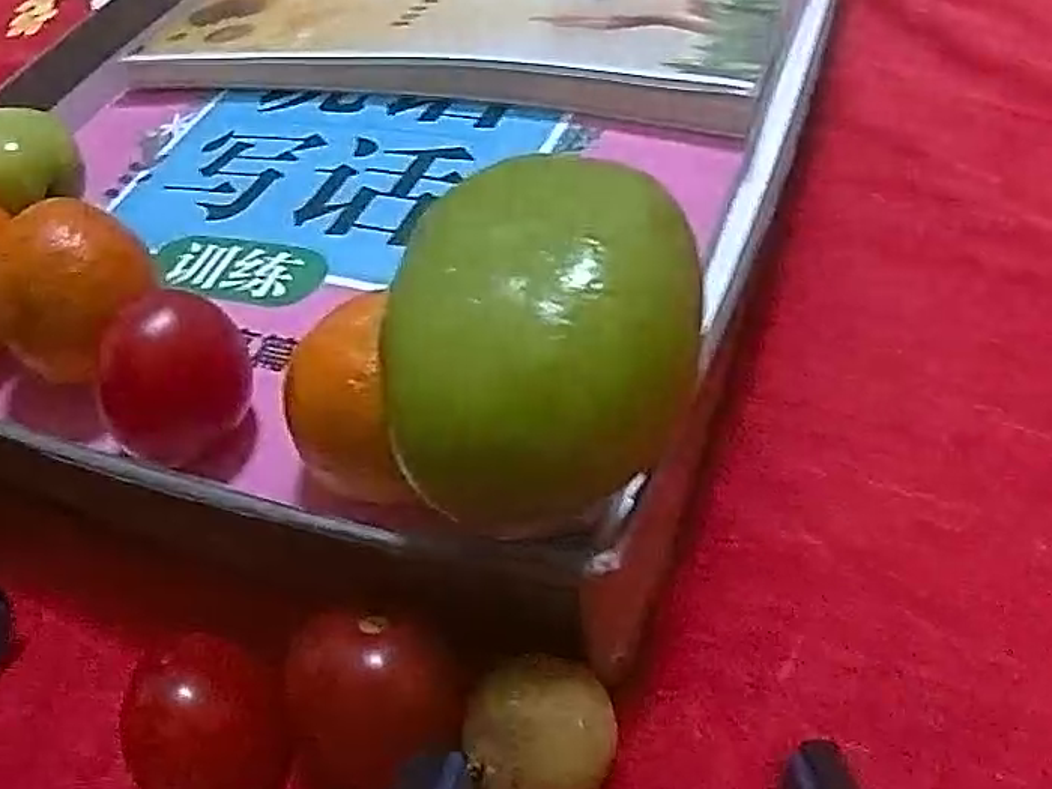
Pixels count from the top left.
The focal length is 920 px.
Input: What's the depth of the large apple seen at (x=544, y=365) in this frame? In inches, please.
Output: Its depth is about 4.0 inches.
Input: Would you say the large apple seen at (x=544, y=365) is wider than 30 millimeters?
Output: yes
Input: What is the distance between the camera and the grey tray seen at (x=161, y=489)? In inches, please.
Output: About 4.9 inches from the camera.
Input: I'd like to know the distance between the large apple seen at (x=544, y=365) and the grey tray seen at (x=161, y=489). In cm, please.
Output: Best guess: 6.6 centimeters.
